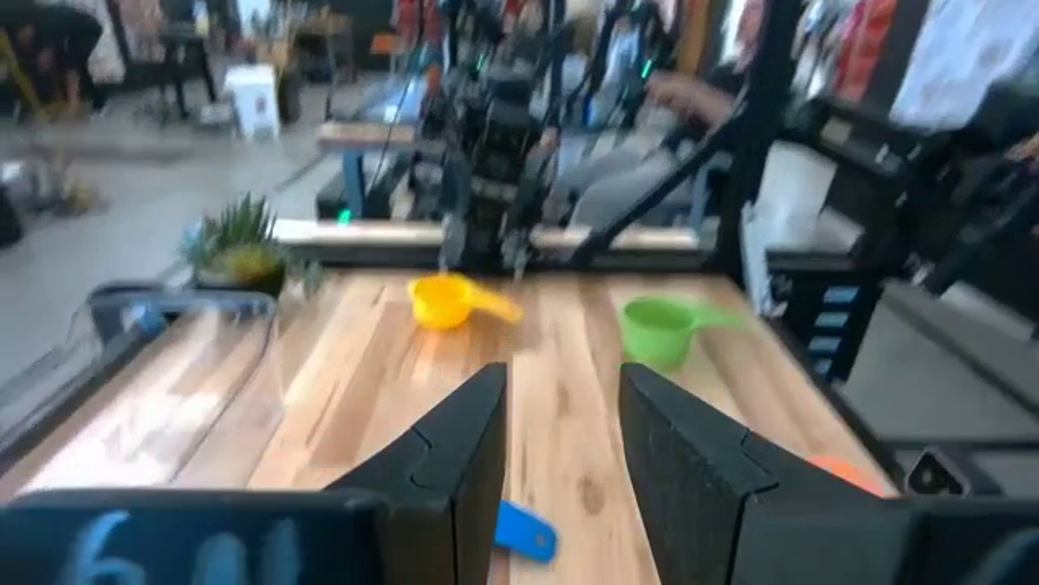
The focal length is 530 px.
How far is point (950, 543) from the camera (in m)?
0.036
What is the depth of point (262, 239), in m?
0.657
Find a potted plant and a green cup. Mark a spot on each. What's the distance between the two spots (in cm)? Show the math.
Potted plant: pixel (232, 252), depth ≈ 62.4 cm
Green cup: pixel (661, 322), depth ≈ 60.0 cm
Gap in the image plane ≈ 51.1 cm
Depth gap = 62.4 - 60.0 = 2.4 cm
Distance = sqrt(gap in the image plane^2 + depth gap^2) = sqrt(51.1^2 + 2.4^2) = 51.2 cm
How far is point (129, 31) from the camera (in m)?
4.426
